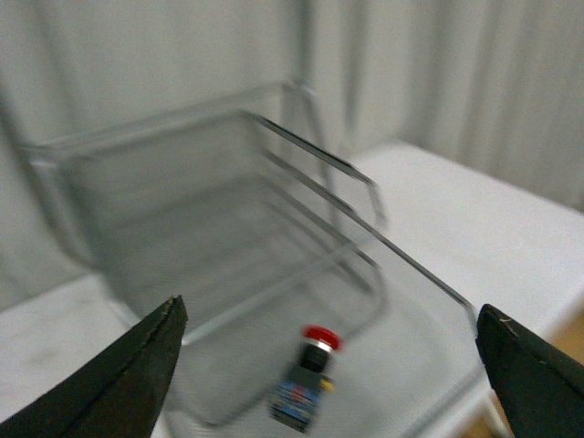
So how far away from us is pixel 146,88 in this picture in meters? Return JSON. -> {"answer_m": 0.470}
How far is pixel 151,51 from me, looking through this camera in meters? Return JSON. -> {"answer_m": 0.455}
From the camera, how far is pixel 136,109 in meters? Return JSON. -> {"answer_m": 0.474}
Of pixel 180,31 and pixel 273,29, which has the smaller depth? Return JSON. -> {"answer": "pixel 180,31"}
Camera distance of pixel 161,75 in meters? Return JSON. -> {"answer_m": 0.474}
